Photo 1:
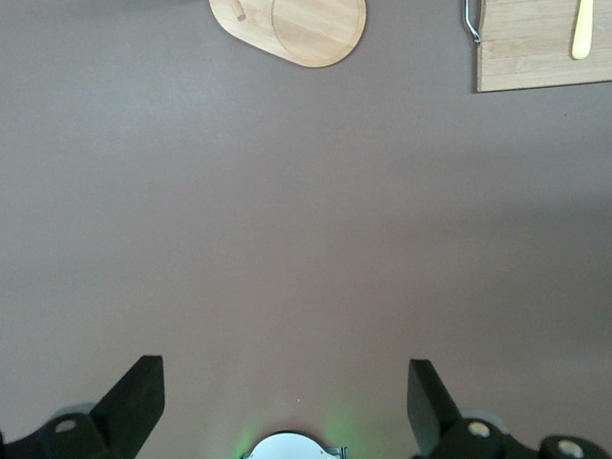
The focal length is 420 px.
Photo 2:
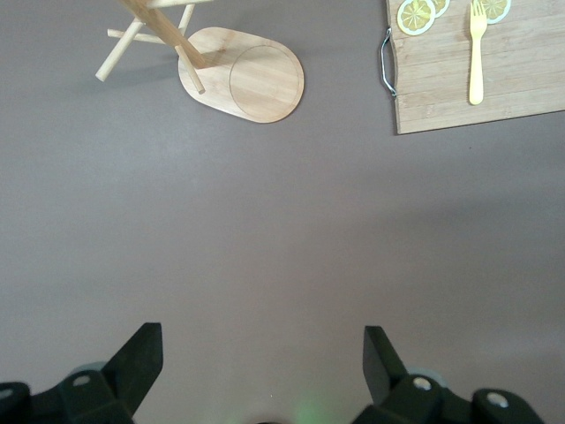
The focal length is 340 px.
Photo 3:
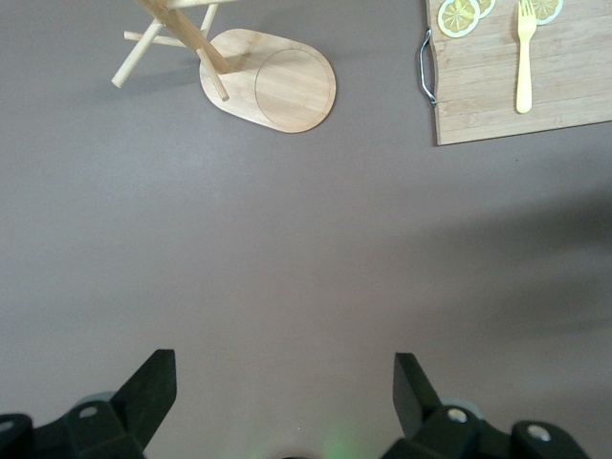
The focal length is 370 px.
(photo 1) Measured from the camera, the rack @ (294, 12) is 22.0 inches away.
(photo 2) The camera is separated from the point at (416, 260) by 25.5 inches.
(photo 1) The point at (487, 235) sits 25.0 inches from the camera.
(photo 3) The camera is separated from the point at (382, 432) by 27.6 inches.
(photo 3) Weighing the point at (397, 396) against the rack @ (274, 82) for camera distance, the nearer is the point at (397, 396).
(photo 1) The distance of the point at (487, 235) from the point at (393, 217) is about 5.9 inches.
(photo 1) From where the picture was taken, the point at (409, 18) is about 22.2 inches away.
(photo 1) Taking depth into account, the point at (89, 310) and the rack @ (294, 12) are 22.4 inches apart.
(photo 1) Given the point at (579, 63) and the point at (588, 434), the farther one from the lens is the point at (588, 434).
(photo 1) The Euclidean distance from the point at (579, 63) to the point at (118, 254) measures 28.9 inches.
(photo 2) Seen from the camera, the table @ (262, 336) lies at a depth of 26.7 inches.
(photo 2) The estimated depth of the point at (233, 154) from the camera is 24.3 inches.
